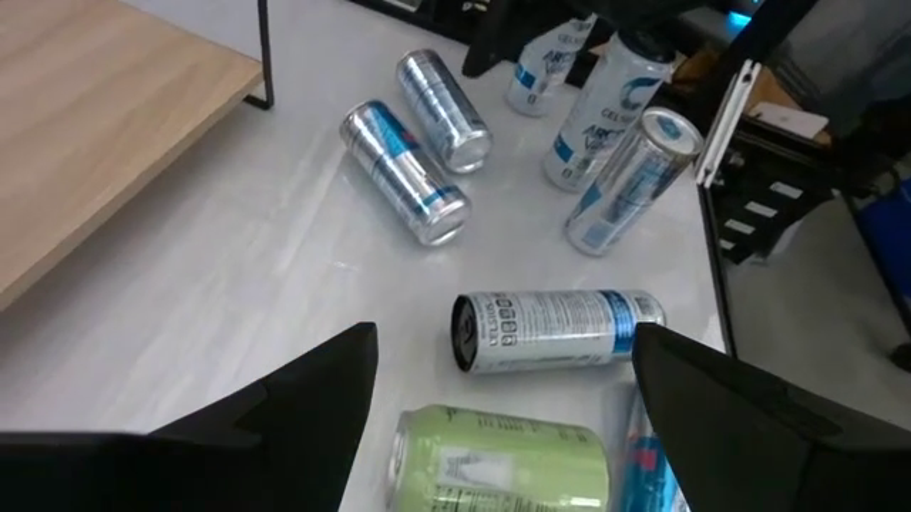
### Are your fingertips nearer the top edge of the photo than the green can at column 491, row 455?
yes

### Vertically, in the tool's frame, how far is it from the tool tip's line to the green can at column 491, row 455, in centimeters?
down by 12.8

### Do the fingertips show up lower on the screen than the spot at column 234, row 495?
no

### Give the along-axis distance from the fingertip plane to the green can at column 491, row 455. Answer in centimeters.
10.1

